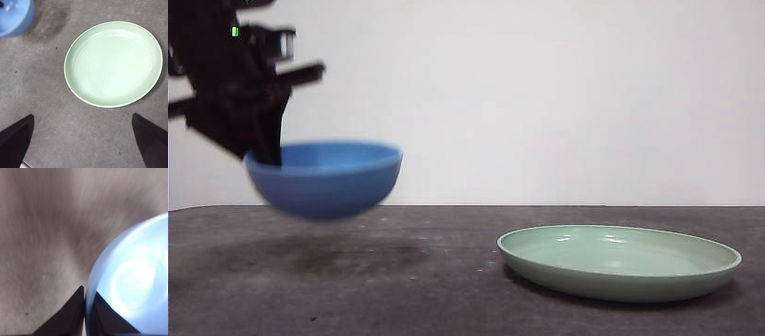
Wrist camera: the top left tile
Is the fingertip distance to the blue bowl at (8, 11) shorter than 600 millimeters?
Yes
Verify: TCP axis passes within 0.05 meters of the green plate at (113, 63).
No
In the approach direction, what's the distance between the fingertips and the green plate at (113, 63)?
Roughly 24.4 centimeters
